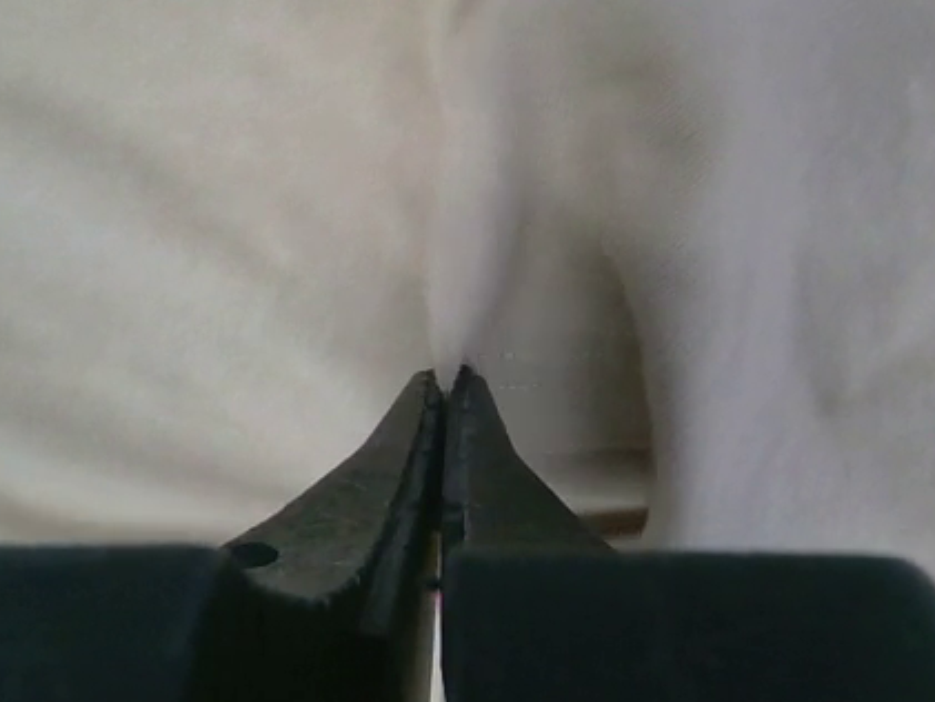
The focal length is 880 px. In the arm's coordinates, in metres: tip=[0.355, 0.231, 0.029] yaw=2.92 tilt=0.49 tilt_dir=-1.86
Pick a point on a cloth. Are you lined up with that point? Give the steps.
Cloth: pixel (85, 158)
Spot straight below the gripper: (449, 363)
Gap right in the image ≈ -0.060 m
Gap up in the image ≈ 0.039 m
Image right, in the arm's axes = (cos(yaw), sin(yaw)) = (cos(2.92), sin(2.92)) = (-0.976, 0.220)
Image up, in the arm's axes = (-sin(yaw), cos(yaw)) = (-0.220, -0.976)
Move = gap right × image right + gap up × image up = -0.060 × (-0.976, 0.220) + 0.039 × (-0.220, -0.976) = (0.050, -0.051) m
Goal = tip + move = (0.355, 0.231) + (0.050, -0.051) = (0.405, 0.180) m
Distance to move = √(0.050² + (-0.051)²) = 0.071 m
Lined up (within 0.02 m)? 0.071 ≥ 0.02, so no
